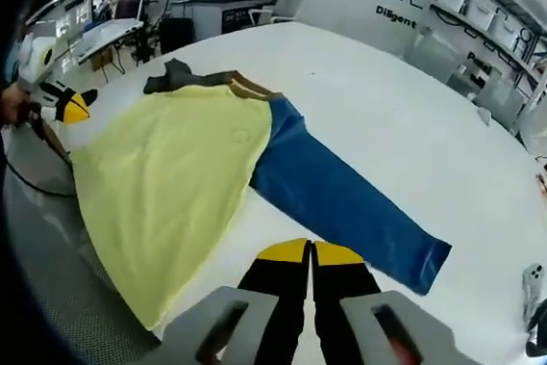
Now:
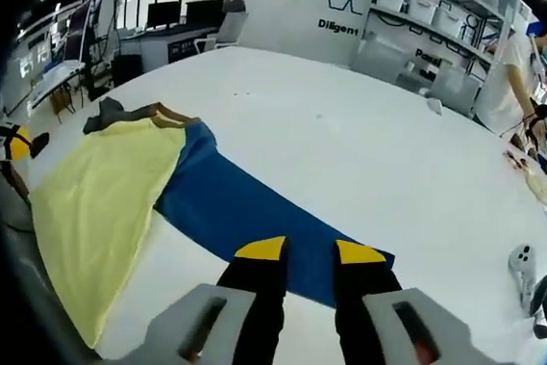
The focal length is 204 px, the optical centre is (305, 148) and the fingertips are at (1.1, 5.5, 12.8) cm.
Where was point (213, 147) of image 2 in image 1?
[303, 127]
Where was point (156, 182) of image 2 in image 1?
[251, 155]
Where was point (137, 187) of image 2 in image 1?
[223, 157]
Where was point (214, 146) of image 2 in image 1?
[304, 126]
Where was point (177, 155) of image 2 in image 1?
[268, 129]
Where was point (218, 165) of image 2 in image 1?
[311, 145]
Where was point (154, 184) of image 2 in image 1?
[249, 157]
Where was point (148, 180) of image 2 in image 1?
[238, 152]
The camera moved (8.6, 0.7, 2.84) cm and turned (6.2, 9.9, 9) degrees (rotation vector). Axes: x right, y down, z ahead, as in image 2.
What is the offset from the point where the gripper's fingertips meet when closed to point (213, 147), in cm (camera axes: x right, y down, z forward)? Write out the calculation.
In image 1: (303, 127)
Lens distortion: too large to triangulate
Depth: about 31.0 cm
Right of the camera: about -15.1 cm
Down from the camera: about -0.1 cm
Offset = (right, down, depth) - fingertips = (-15.1, -0.1, 31.0) - (1.1, 5.5, 12.8) = (-16.2, -5.6, 18.2) cm
If I closed now, would that point be between the fingertips? no
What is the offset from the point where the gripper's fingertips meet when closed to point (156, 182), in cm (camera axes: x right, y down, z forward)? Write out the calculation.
In image 1: (251, 155)
Lens distortion: too large to triangulate
Depth: about 22.7 cm
Right of the camera: about -21.1 cm
Down from the camera: about 4.8 cm
Offset = (right, down, depth) - fingertips = (-21.1, 4.8, 22.7) - (1.1, 5.5, 12.8) = (-22.2, -0.7, 9.9) cm
If I closed now, would that point be between the fingertips? no
